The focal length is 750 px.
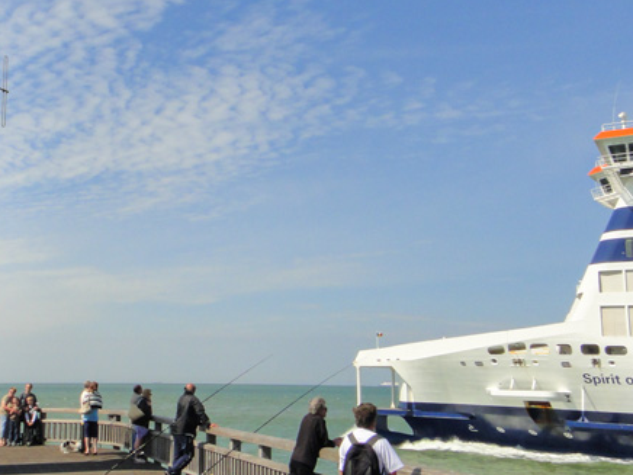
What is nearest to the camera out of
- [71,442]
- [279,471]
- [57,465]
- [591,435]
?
[279,471]

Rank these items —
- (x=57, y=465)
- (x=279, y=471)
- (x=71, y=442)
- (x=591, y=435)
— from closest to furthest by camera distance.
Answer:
(x=279, y=471)
(x=57, y=465)
(x=71, y=442)
(x=591, y=435)

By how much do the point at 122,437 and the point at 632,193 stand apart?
79.7 feet

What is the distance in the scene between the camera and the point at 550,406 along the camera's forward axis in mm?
30351

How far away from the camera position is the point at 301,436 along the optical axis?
290 inches

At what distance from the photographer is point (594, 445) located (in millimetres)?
29552

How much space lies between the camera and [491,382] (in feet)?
103

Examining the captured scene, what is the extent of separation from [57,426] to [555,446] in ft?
65.1

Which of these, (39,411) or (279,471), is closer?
(279,471)

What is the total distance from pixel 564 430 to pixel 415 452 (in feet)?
22.2

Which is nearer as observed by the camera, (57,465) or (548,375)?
(57,465)

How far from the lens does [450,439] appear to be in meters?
32.3

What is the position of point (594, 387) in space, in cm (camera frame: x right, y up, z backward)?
(1024, -561, -3027)

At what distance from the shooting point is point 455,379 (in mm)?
31795

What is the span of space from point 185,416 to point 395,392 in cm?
2515

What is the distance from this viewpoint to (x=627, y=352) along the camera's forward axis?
30.1 meters

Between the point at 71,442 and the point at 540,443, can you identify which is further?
the point at 540,443

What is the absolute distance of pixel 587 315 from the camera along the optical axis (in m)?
31.4

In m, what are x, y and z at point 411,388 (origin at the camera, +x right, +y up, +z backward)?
(3.88, -6.40, -33.01)

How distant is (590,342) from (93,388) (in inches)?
836

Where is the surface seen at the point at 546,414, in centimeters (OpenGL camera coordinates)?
(857, -673, -3040)

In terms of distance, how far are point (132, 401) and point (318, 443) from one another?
7082mm

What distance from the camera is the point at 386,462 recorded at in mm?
6079
